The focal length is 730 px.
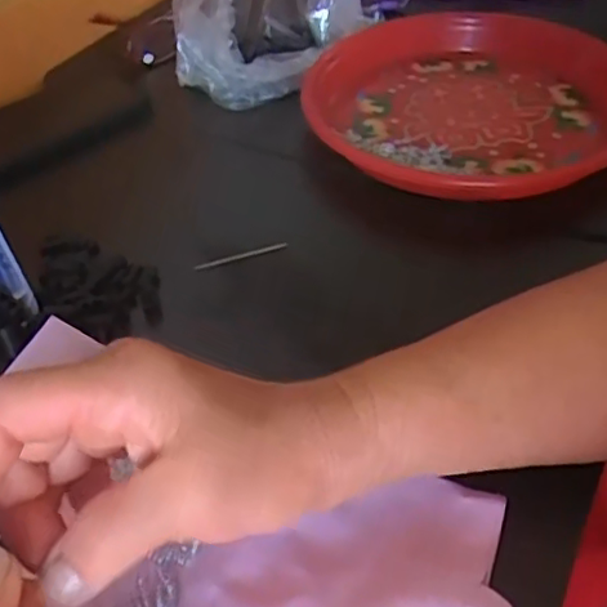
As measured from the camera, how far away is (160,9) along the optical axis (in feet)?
2.030

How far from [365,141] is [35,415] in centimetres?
34.9

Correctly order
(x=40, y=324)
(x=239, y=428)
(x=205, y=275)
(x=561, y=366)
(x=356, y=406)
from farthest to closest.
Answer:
1. (x=205, y=275)
2. (x=40, y=324)
3. (x=561, y=366)
4. (x=356, y=406)
5. (x=239, y=428)

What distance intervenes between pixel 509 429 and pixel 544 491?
0.048 m

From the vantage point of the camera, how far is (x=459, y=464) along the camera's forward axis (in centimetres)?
28.6

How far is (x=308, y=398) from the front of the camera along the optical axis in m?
0.261

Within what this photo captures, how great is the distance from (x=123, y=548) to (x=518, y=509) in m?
0.168

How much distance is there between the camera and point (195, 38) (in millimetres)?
518

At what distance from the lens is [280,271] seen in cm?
44.2

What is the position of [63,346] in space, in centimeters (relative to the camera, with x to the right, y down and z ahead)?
(-12.4, 2.2, 37.6)

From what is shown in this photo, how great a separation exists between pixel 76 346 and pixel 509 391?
219 millimetres

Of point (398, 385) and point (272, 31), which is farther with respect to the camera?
point (272, 31)

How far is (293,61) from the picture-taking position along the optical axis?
0.560m

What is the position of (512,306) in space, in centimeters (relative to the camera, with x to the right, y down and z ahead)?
(9.1, 0.1, 32.3)

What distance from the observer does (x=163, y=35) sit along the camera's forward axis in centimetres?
61.5

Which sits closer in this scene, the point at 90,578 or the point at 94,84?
the point at 90,578

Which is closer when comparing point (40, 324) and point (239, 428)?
point (239, 428)

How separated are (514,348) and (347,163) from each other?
0.226 metres

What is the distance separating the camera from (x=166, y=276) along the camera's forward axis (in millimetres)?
431

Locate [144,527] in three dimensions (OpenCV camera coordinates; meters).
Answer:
(-0.049, 0.069, 0.226)

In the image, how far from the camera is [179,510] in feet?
0.737

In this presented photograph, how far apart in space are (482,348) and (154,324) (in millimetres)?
196

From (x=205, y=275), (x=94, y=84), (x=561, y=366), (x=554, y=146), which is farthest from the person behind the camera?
(x=94, y=84)
